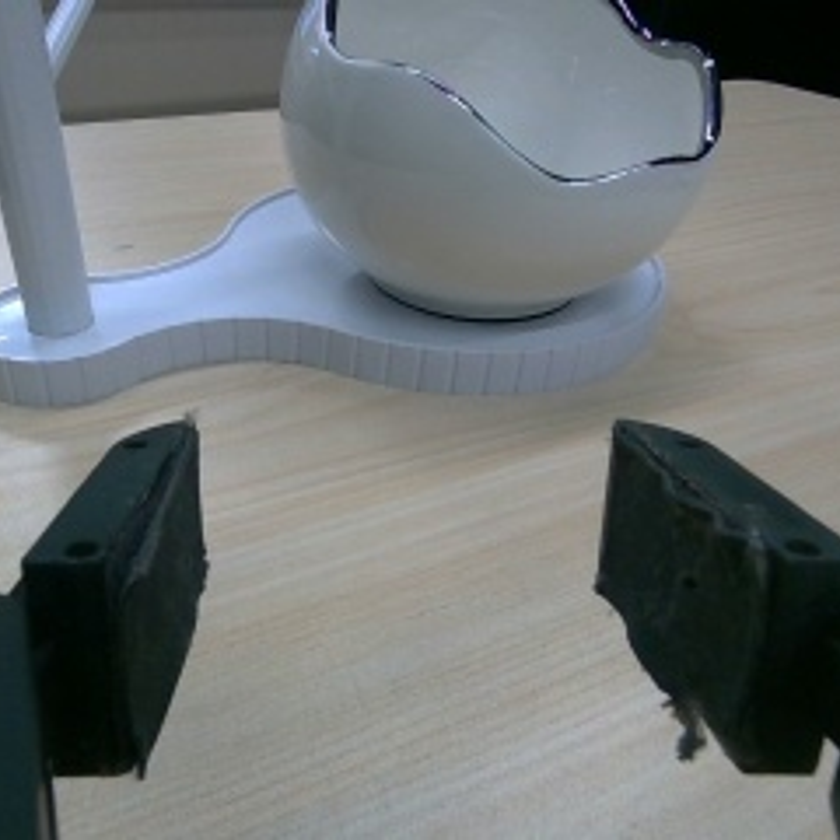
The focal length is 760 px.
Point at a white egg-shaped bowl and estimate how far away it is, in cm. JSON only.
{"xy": [453, 197], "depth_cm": 19.9}
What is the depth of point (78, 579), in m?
0.07
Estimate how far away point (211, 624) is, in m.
0.16
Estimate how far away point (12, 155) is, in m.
0.20
